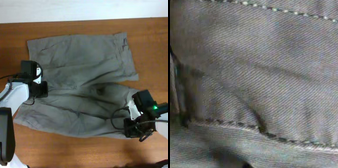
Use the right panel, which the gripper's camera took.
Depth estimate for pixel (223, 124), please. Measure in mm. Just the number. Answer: 97
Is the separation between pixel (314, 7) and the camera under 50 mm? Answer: no
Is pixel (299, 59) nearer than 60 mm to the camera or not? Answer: no
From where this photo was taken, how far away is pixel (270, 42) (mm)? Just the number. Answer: 101
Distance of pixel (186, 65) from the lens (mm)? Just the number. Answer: 93
